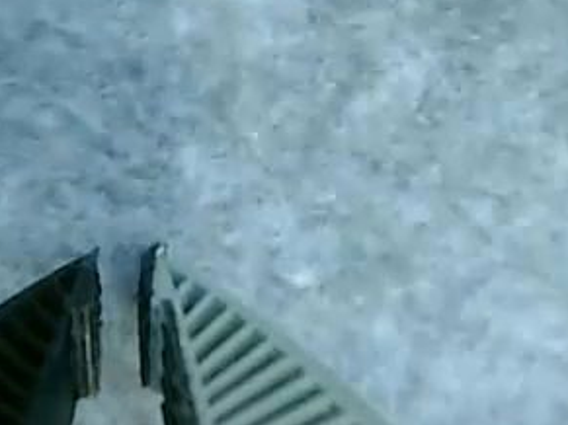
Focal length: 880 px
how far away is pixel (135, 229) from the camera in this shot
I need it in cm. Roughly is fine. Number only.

14

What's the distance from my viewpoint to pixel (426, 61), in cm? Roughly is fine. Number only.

13

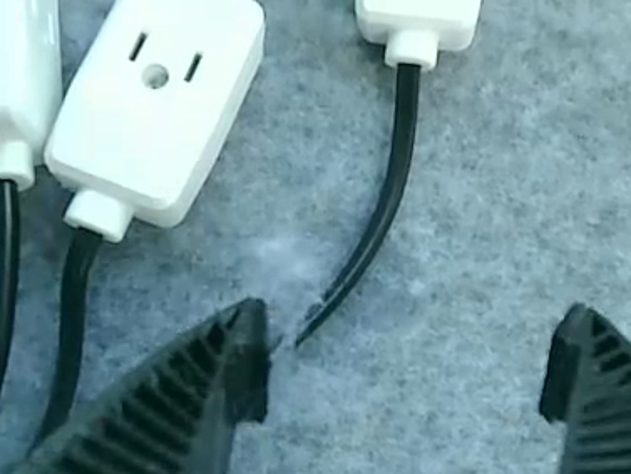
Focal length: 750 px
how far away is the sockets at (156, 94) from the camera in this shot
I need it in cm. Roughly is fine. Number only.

15

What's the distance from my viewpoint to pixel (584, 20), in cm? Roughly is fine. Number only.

19

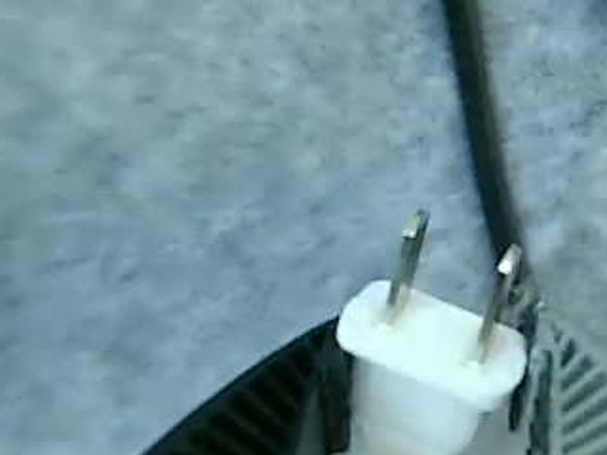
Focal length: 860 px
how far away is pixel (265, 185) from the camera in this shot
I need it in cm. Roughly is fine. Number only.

15

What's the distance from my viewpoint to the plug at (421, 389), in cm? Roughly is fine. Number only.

12

